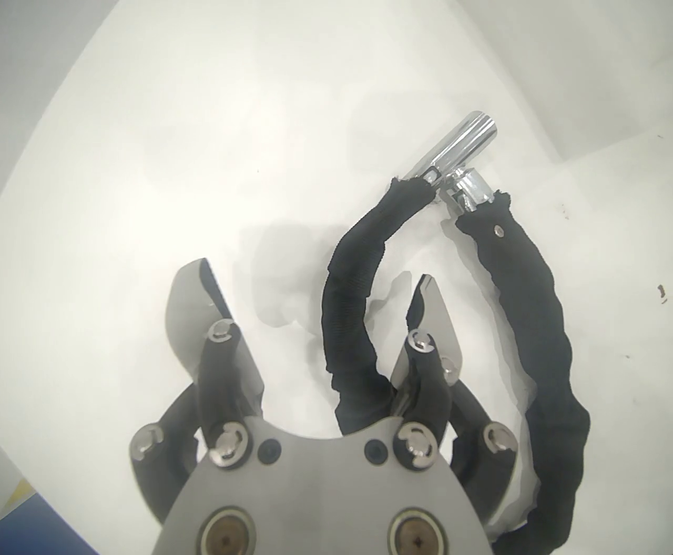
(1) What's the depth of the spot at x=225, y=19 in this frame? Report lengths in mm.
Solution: It's 139mm away.
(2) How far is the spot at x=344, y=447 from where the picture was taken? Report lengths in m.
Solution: It's about 0.060m away.
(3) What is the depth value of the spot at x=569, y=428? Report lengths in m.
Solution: 0.125m, roughly.
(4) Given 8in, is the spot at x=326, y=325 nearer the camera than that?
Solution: Yes
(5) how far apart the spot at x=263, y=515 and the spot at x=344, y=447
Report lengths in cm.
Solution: Straight line: 2.2cm.
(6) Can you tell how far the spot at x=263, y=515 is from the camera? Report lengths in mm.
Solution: Looks like 47mm.
